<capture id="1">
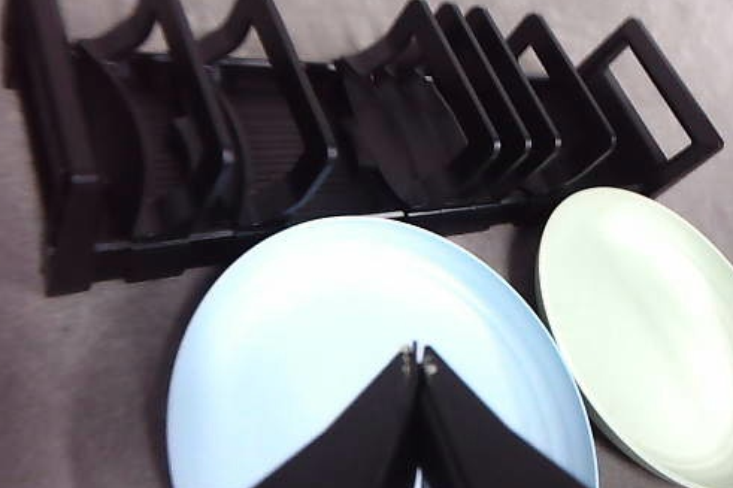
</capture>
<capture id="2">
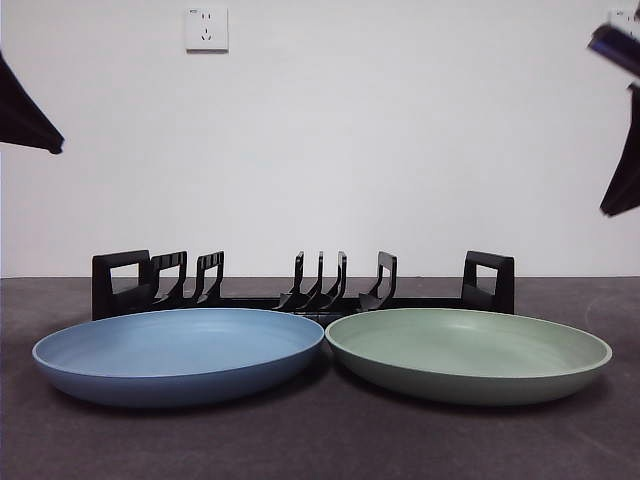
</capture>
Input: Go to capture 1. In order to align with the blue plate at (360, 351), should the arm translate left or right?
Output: left
